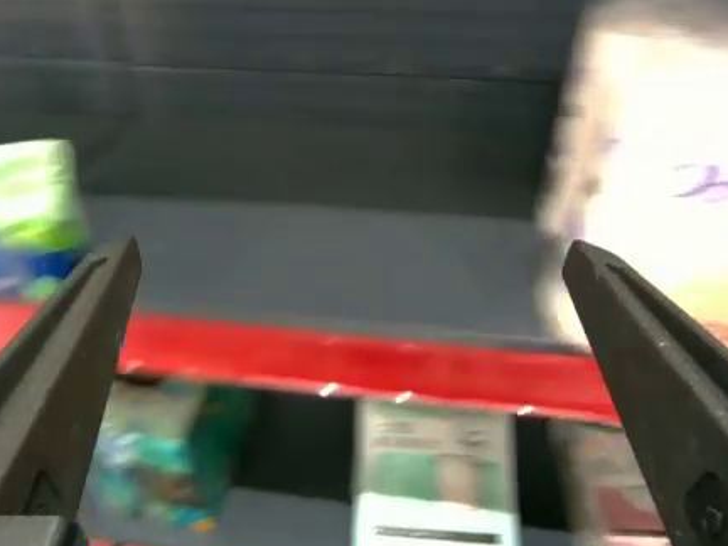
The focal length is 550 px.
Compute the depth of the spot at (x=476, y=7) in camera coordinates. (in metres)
0.491
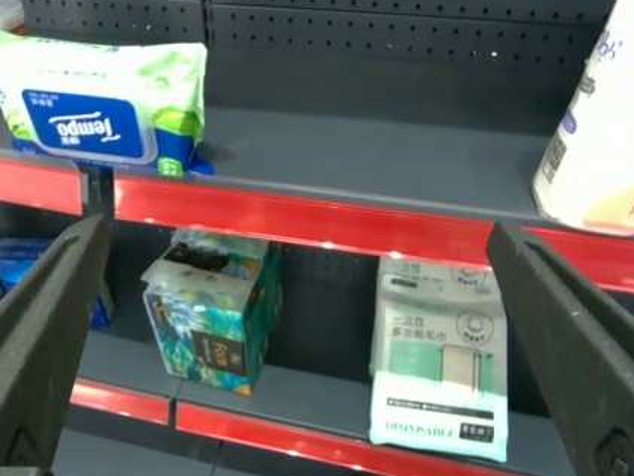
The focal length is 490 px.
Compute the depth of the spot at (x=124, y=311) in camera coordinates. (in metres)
0.727
